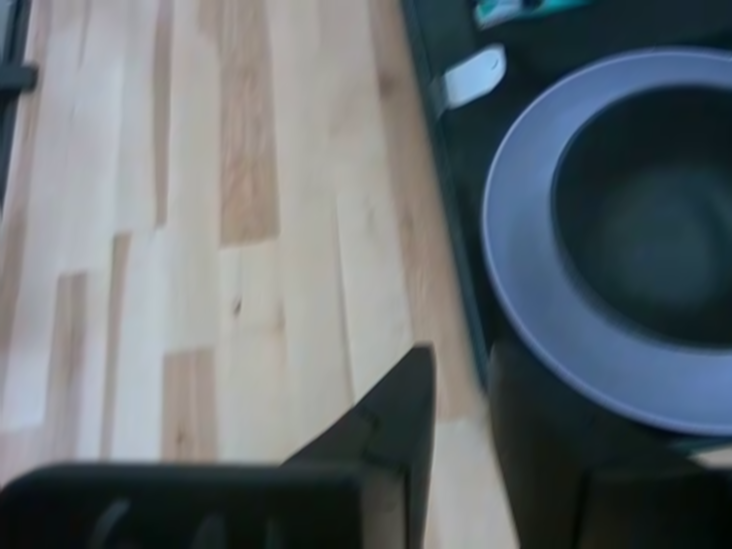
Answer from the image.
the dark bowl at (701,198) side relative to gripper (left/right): right
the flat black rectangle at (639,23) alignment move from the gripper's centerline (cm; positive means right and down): [16.6, -10.7]
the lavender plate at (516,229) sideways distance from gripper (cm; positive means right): 5.9
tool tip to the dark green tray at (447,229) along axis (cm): 23.4
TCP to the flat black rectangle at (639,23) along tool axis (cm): 33.3
